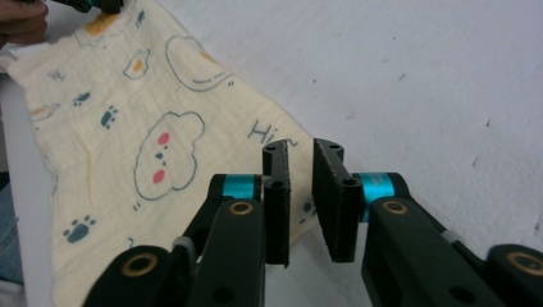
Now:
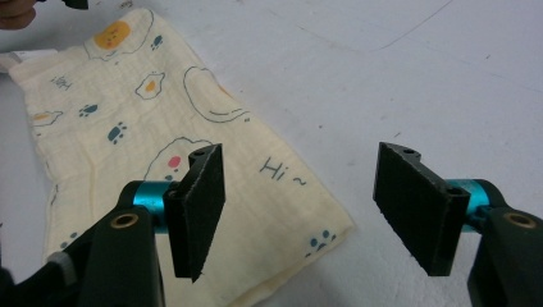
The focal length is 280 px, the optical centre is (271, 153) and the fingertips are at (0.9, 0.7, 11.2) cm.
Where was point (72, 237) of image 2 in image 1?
[74, 224]
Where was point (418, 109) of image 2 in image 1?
[425, 44]
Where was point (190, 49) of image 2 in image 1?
[174, 20]
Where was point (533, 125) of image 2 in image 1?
out of view
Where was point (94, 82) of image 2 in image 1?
[85, 70]
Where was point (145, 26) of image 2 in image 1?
[129, 4]
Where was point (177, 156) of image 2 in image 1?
[166, 133]
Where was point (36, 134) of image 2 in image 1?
[35, 129]
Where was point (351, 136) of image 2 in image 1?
[348, 86]
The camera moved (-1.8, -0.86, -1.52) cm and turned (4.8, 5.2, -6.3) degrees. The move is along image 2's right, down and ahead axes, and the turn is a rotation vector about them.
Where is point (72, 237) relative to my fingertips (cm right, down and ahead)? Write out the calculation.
Same point in image 1: (74, 224)
Lens distortion: small
Without the rotation = (74, 224) rotated by (-4.8, -5.2, 6.3) degrees = (19, 230)
Shift in x = 19 - 72 = -53 px
Pixels from centre = 19 - 271 = -252 px
Depth = (focal length * move right - pixels from centre * move ahead) / shift = (280 * (-1.8) - (-252) * (-1.52)) / (-53) = (-504 - 383.04) / (-53) = -887.04 / (-53) = 16.7 cm
Right of the camera ~ -12.0 cm
Down from the camera ~ 5.1 cm
From the fingertips = (right, down, depth) - fingertips = (-12.0, 5.1, 16.7) - (0.9, 0.7, 11.2) = (-12.9, 4.4, 5.5) cm
Would closing now pinch that exact spot? no
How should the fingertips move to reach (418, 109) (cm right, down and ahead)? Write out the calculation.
Same point in image 1: (425, 44)
Lens distortion: small
Without the rotation = (425, 44) rotated by (-4.8, -5.2, 6.3) degrees = (399, 89)
Shift in y = 89 - 109 = -20 px
Pixels from centre = 89 - 153 = -64 px
Depth = (focal length * move down - pixels from centre * move ahead) / shift = (280 * (-0.86) - (-64) * (-1.52)) / (-20) = (-240.8 - 97.28) / (-20) = -338.08 / (-20) = 16.9 cm
Right of the camera = (x - centre x) * depth / focal length = (418 - 271) * 16.9 / 280 = 8.9 cm
Down from the camera = (y - centre y) * depth / focal length = (109 - 153) * 16.9 / 280 = -2.7 cm
From the fingertips = (right, down, depth) - fingertips = (8.9, -2.7, 16.9) - (0.9, 0.7, 11.2) = (8.0, -3.4, 5.7) cm
Would closing now pinch that exact spot? no
